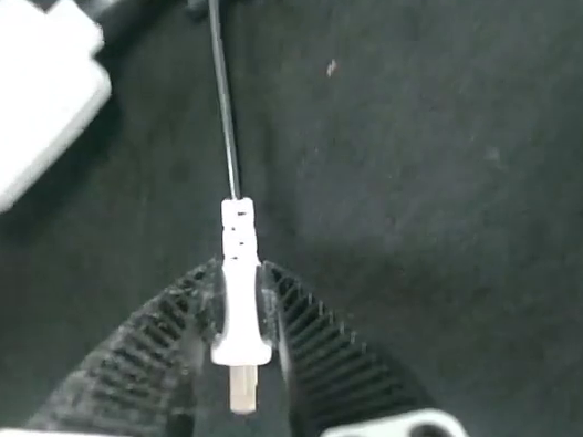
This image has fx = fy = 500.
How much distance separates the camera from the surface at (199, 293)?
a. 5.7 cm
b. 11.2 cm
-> b. 11.2 cm
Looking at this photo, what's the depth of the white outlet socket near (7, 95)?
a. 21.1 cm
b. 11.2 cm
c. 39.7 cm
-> b. 11.2 cm
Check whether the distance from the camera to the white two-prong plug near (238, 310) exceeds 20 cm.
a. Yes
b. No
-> b. No
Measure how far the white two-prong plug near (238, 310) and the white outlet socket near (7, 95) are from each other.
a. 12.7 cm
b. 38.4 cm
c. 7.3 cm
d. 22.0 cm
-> c. 7.3 cm
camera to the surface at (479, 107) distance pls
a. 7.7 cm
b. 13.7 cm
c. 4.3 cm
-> b. 13.7 cm
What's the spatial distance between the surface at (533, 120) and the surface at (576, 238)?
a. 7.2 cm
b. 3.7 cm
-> b. 3.7 cm
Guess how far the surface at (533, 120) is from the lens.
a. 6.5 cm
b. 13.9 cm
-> b. 13.9 cm
